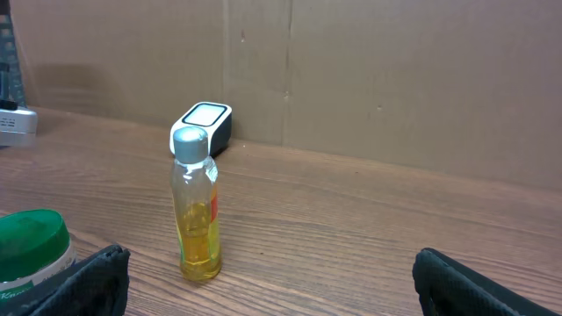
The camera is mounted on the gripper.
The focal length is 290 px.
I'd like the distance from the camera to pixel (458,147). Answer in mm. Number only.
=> 559
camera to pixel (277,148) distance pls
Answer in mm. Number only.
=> 644
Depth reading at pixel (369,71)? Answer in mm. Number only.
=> 550
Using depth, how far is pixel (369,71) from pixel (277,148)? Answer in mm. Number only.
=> 250
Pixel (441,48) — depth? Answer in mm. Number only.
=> 504
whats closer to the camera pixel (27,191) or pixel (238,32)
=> pixel (27,191)
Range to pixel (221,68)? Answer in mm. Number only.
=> 631
